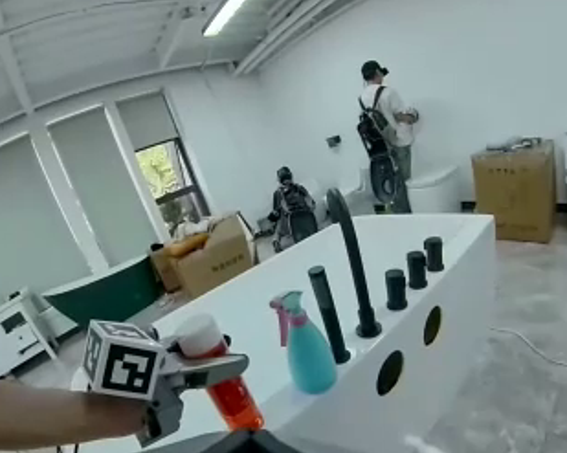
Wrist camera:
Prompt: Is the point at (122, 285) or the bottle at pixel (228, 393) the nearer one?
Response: the bottle at pixel (228, 393)

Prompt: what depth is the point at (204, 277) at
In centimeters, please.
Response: 246.9 centimeters

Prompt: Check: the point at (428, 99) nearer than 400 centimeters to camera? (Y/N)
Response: Y

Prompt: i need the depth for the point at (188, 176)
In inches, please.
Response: 149.5 inches

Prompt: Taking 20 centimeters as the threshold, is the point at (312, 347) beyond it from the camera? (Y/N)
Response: Y

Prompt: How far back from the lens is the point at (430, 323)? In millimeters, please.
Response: 611 millimeters

